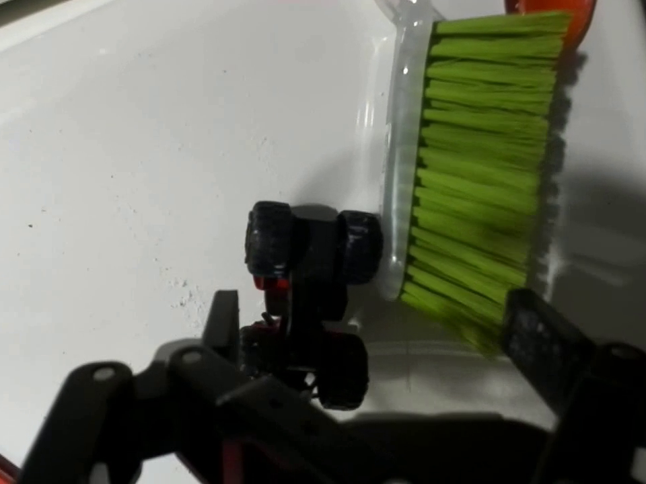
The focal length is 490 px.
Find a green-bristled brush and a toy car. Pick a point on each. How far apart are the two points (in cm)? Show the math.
Green-bristled brush: pixel (474, 81), depth ≈ 19.6 cm
Toy car: pixel (312, 256), depth ≈ 19.4 cm
Gap in the image plane ≈ 9.4 cm
Depth gap = 19.6 − 19.4 = 0.2 cm
Distance = √(gap in the image plane² + depth gap²) = √(9.4² + 0.2²) = 9.4 cm
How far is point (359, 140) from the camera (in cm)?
23.0
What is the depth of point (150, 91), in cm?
21.6
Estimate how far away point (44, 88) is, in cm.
21.0
